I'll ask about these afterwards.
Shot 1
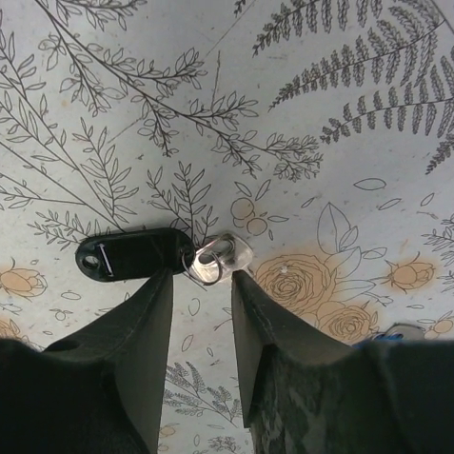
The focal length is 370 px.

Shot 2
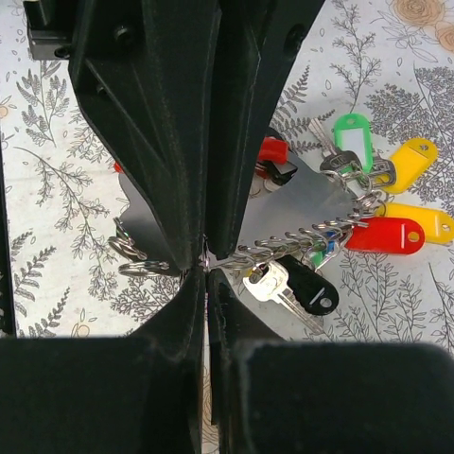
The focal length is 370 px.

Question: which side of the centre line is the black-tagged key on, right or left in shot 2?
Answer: right

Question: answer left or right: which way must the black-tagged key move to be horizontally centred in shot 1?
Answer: right

